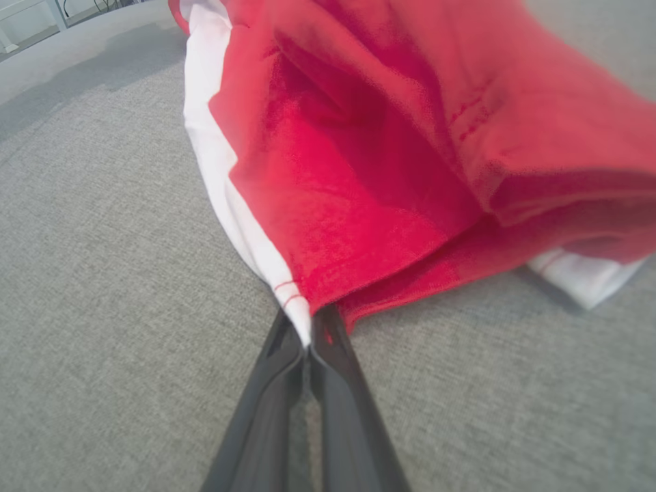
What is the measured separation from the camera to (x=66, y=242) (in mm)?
133

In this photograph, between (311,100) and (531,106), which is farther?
(311,100)

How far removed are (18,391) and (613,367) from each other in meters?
0.170

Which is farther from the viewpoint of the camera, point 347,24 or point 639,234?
point 347,24

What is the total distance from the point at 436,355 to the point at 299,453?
0.039 meters

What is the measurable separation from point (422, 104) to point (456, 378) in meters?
0.063

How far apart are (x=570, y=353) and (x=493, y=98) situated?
5.6 cm

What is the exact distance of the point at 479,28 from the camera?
2.95 inches

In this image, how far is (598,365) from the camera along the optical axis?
71 mm

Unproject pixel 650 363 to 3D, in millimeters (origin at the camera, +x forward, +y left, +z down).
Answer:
(70, -66, 24)

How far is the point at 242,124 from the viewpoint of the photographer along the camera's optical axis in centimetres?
12.8

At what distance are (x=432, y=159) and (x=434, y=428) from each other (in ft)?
0.210

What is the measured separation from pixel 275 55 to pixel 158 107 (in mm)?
88

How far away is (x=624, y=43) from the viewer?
0.471ft

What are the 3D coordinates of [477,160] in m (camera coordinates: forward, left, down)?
(0.067, -0.028, -0.016)

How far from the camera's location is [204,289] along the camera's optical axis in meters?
0.103

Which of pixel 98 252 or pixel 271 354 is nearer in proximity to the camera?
pixel 271 354

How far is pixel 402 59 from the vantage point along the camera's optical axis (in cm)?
8.8

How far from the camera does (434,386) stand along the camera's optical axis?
0.075m

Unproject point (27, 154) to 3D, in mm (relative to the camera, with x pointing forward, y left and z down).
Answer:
(193, 185, -57)

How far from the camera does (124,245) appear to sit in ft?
0.403

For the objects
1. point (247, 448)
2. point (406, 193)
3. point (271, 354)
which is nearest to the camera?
point (247, 448)

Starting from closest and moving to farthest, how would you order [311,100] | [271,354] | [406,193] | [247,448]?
[247,448]
[271,354]
[406,193]
[311,100]
